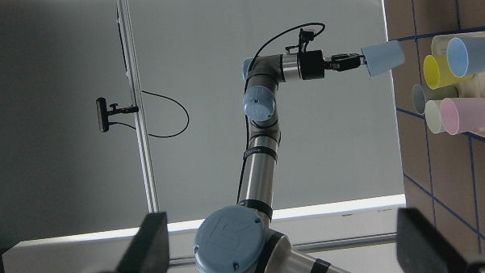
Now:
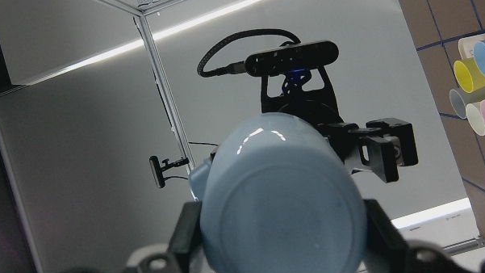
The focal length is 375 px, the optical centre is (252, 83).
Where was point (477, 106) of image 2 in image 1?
[437, 103]
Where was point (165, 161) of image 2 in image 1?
[113, 106]
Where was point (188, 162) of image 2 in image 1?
[137, 111]
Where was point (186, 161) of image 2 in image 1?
[136, 110]
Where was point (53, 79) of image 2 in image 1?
[8, 0]
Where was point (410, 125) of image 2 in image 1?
moved
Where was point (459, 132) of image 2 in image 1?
[411, 128]
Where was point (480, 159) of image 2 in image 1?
[425, 158]
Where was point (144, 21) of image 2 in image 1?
out of view
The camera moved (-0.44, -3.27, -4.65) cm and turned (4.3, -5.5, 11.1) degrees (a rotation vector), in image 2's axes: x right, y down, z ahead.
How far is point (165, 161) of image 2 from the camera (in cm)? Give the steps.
Same point in image 1: (113, 106)
Lens distortion: small
Without the rotation = (113, 106) rotated by (-4.3, 5.5, -11.1) degrees = (161, 156)
Disparity in y = 156 - 161 = -5 px, too small to triangulate
Depth ~ 148.9 cm
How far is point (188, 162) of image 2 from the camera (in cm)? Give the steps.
Same point in image 1: (137, 111)
Lens distortion: small
Without the rotation = (137, 111) rotated by (-4.3, 5.5, -11.1) degrees = (184, 156)
Disparity in y = 156 - 162 = -6 px, too small to triangulate
Depth ~ 144.7 cm
